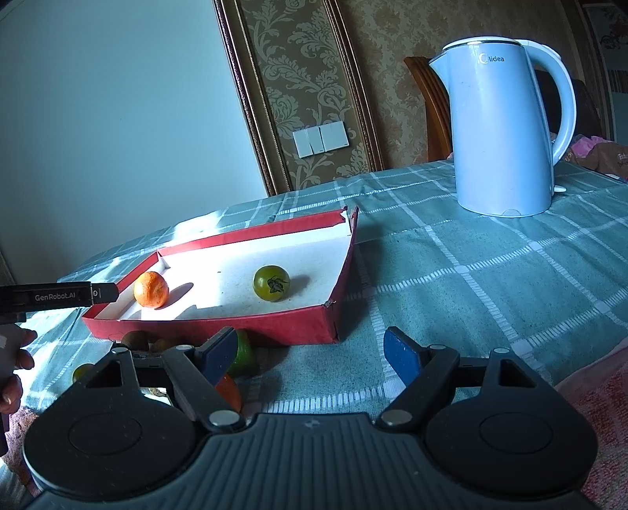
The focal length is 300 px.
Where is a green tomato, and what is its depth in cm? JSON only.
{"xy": [271, 282], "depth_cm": 26.0}
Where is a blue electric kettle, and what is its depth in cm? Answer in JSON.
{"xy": [504, 153], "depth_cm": 28.1}
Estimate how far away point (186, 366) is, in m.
0.079
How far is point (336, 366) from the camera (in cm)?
18.7
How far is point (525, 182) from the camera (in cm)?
28.2
